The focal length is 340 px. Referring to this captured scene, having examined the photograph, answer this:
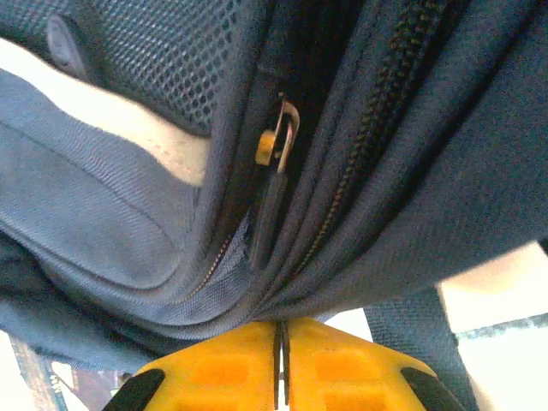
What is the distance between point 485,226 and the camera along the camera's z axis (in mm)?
63

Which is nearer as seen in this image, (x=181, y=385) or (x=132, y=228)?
(x=181, y=385)

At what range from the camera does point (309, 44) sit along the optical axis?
0.211 ft

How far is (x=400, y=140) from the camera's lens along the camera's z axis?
0.207 ft

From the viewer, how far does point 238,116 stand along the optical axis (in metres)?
0.067

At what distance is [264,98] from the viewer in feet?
0.221

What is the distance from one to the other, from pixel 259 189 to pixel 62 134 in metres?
0.063

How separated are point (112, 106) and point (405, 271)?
79mm

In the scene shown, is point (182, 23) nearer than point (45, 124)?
Yes

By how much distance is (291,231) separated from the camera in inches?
3.01

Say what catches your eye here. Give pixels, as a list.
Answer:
- mesh panel [146, 51]

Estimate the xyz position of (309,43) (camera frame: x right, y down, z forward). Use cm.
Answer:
(0.7, -3.2, 6.4)

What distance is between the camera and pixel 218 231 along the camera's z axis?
8.2 cm

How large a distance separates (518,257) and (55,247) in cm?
13.9

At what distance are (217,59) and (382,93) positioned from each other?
0.033m

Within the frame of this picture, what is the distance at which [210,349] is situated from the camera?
0.071 m

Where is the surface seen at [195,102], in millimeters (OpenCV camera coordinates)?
(-17, -24, 75)

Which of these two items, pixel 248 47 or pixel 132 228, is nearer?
pixel 248 47
